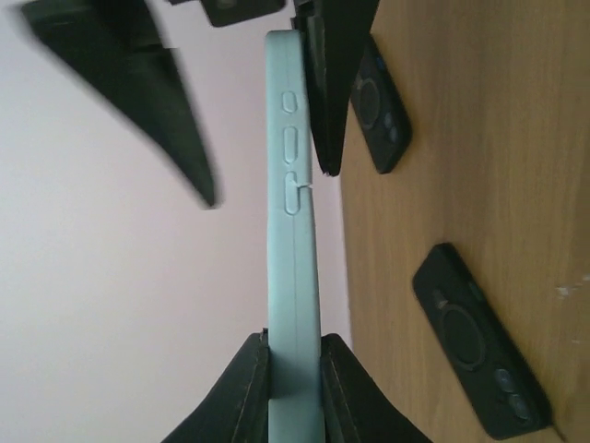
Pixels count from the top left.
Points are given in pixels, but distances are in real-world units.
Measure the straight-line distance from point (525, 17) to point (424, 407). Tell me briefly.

I get 37.6 centimeters.

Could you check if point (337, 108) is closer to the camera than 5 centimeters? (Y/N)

N

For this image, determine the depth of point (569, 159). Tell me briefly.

Roughly 20.4 centimeters from the viewpoint.

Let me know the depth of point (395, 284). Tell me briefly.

Maybe 42.9 centimeters.

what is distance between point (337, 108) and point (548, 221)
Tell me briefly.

It comes to 18.4 centimeters.

